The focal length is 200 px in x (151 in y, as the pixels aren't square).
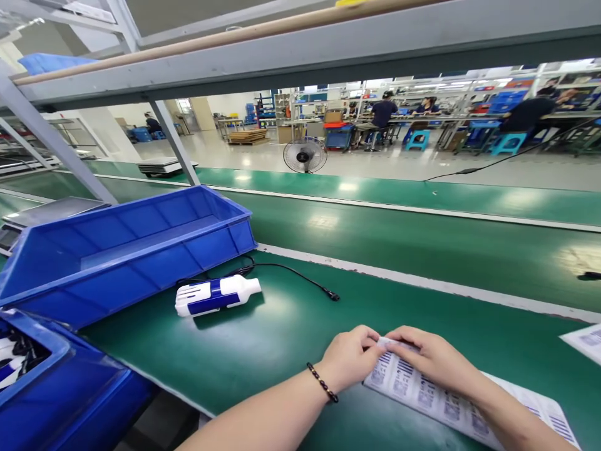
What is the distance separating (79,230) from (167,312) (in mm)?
441

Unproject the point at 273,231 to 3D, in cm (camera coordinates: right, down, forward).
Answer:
(-18.4, 5.1, 127.6)

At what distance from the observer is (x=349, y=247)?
41.54 inches

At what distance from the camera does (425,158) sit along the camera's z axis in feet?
16.48

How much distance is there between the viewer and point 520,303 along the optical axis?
459mm

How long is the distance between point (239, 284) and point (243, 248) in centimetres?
18.4

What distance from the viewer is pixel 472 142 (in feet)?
12.44

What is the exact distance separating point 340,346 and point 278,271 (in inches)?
10.25

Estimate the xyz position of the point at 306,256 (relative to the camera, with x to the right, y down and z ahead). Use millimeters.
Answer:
(17, 120, 578)

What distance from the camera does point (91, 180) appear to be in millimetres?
651

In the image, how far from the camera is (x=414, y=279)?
512 millimetres

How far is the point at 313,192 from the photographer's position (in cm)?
483.0

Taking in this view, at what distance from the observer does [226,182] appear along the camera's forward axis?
5571mm

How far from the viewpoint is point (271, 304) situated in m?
0.45

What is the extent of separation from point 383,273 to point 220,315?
42.0 cm

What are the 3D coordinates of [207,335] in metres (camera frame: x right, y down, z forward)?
(-0.193, 0.304, 0.387)
